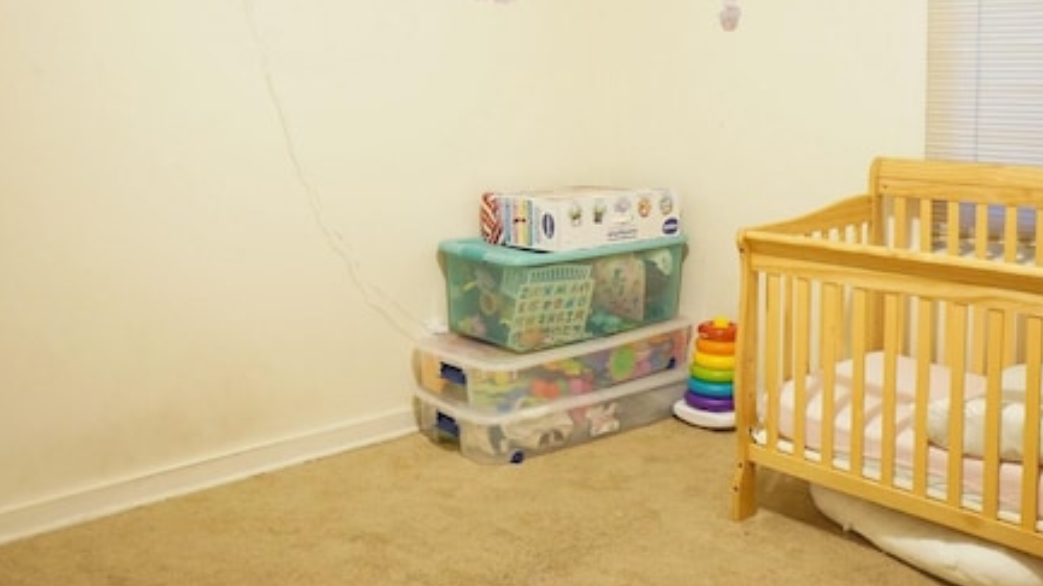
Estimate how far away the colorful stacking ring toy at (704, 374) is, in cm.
327.0
